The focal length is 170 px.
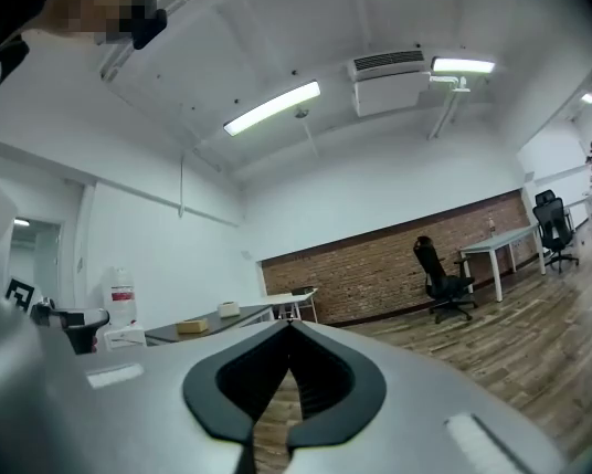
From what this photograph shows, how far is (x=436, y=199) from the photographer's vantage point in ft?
6.46

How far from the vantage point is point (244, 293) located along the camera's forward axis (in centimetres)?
244.2

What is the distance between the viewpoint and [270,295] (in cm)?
267.3

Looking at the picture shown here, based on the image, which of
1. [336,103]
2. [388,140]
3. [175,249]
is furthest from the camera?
[388,140]

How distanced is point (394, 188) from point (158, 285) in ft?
10.18

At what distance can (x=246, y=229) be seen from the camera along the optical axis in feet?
9.44

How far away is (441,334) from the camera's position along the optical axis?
1.20m

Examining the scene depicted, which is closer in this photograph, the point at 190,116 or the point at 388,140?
the point at 190,116

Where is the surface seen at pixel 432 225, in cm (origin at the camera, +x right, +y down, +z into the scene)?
(195.6, -17.4, 203.0)

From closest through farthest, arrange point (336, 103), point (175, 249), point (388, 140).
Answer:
point (175, 249)
point (336, 103)
point (388, 140)

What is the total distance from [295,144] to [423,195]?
2022mm

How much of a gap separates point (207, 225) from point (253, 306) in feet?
4.05

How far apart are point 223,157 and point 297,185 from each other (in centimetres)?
129.9

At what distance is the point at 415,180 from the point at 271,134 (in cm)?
224.2

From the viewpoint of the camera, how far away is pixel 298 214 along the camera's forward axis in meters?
2.62

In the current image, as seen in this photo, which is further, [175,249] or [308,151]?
[308,151]

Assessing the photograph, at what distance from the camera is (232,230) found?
2609 mm

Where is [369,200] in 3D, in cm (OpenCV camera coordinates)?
(105.9, -53.2, 230.0)

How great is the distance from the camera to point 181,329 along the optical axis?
0.97m

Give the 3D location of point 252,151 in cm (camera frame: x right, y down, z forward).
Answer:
(-71.4, -140.1, 257.1)

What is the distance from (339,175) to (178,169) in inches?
88.58

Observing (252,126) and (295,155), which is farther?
(295,155)

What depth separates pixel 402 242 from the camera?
2.16 metres
